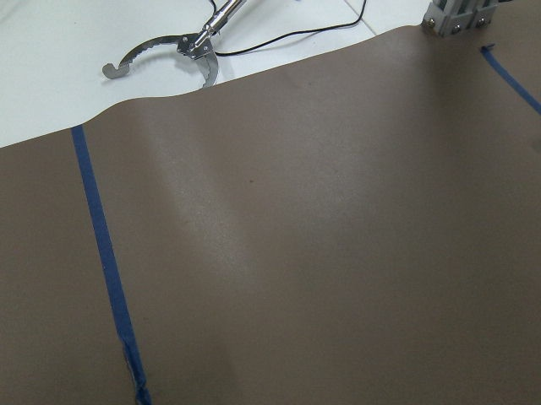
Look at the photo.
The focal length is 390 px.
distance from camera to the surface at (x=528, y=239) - 0.296 m
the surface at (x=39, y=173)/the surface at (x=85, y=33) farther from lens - the surface at (x=85, y=33)
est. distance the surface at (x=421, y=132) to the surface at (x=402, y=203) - 0.080 m
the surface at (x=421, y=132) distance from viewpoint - 0.350 m
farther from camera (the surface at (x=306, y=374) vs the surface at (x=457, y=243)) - the surface at (x=457, y=243)
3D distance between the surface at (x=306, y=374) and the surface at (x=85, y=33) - 0.572 m
